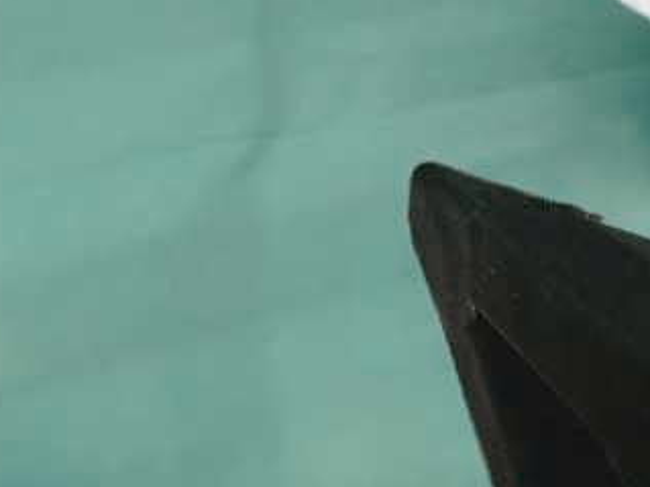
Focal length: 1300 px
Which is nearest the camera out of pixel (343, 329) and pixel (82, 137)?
pixel (82, 137)
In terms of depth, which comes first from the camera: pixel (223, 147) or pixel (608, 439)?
pixel (608, 439)
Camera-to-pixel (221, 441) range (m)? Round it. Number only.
0.53
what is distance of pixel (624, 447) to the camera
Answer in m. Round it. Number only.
0.11
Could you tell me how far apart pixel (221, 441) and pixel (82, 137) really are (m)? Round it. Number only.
0.15
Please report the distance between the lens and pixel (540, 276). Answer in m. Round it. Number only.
0.12
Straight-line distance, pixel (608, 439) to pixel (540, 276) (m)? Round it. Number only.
0.02
